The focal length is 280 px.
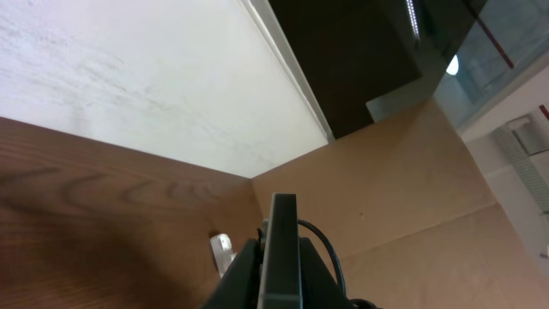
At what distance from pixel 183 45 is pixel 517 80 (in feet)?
8.870

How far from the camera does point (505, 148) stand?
2790mm

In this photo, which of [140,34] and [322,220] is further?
[322,220]

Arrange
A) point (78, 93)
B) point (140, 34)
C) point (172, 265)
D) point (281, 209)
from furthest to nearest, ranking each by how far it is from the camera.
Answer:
point (172, 265) → point (78, 93) → point (140, 34) → point (281, 209)

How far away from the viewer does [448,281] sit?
0.853 metres

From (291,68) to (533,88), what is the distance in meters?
2.567

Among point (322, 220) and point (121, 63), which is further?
point (322, 220)

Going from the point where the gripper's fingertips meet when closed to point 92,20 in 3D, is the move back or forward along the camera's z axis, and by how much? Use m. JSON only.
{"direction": "forward", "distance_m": 0.200}

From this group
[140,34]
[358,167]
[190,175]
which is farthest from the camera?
[358,167]

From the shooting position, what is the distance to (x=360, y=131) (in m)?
1.060

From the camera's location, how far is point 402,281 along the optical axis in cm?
89.8

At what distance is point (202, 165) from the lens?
82.7 cm

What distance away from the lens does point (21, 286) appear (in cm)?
31.6

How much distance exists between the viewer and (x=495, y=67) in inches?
111.49

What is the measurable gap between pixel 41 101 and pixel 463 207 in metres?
1.070

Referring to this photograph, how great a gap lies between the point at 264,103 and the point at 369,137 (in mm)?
573

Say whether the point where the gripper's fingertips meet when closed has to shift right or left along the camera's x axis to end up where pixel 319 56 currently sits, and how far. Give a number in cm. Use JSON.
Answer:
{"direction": "right", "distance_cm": 9.5}

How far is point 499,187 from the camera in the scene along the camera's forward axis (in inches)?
107.43

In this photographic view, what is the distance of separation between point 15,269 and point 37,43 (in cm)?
25.6

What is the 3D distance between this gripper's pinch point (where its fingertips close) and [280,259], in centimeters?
2.4

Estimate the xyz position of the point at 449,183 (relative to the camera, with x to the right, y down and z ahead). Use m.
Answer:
(0.565, 0.093, 0.908)

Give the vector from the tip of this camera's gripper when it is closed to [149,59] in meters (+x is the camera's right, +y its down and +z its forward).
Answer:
(-0.171, -0.162, 0.278)

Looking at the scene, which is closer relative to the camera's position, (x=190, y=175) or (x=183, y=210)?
(x=183, y=210)

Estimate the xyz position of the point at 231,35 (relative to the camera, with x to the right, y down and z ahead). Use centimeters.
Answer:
(-6.3, -16.5, 38.5)

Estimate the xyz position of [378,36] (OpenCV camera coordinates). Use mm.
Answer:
(232, -270, 631)

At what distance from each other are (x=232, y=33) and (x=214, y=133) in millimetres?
309

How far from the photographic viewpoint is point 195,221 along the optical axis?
68.7 centimetres
